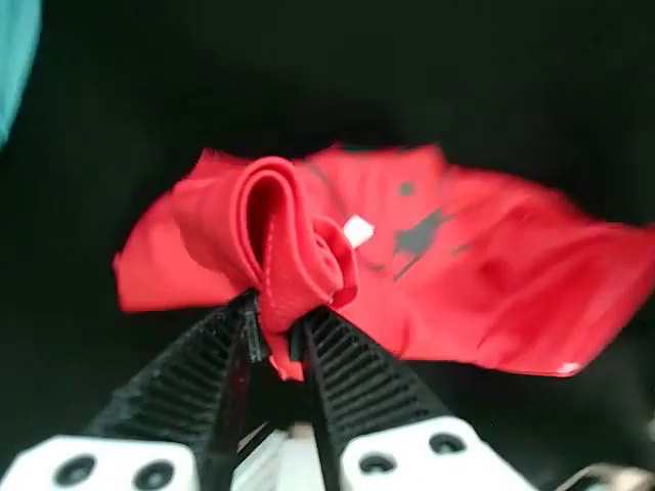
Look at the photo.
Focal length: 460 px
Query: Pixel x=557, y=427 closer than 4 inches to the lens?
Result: No
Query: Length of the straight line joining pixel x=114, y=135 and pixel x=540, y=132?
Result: About 9.1 inches apart.
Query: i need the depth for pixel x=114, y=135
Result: Its depth is about 10.0 inches.
